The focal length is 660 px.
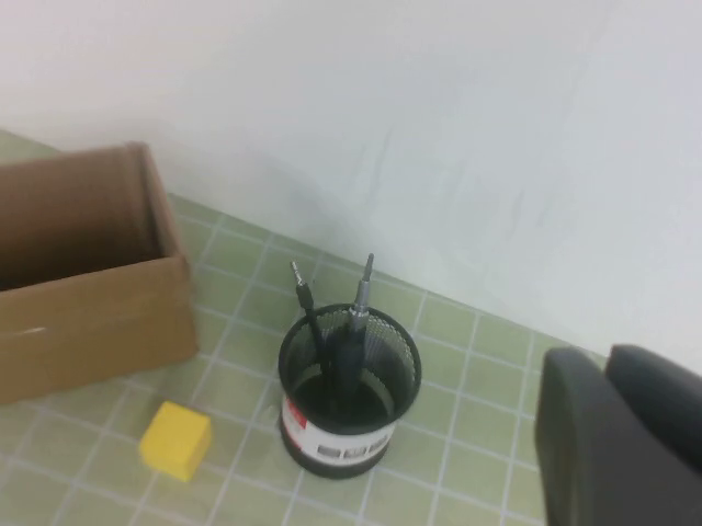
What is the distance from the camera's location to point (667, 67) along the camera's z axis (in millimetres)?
360

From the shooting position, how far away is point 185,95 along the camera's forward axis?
534mm

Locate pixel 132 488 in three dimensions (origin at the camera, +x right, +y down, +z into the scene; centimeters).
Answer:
(-15.1, 14.7, 46.8)

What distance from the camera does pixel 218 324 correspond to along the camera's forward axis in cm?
55.3

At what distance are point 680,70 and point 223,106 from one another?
323mm

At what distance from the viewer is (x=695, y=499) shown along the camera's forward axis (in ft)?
0.225

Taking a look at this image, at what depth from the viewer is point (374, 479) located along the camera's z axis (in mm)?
483

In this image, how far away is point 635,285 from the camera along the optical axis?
48.5cm

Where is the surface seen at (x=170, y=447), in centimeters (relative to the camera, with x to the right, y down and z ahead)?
(-12.1, 11.6, 45.5)

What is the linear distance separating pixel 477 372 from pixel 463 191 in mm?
154

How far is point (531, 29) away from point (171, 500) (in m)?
0.380

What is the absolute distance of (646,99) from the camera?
0.378m

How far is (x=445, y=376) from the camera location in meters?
0.536

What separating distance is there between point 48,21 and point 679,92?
46.6cm

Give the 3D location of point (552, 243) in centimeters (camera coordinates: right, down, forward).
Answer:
(14.7, -2.4, 48.4)

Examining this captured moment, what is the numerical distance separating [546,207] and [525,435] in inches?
6.94

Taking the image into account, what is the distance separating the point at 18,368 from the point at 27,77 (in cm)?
28.6

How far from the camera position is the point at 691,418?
0.091 m
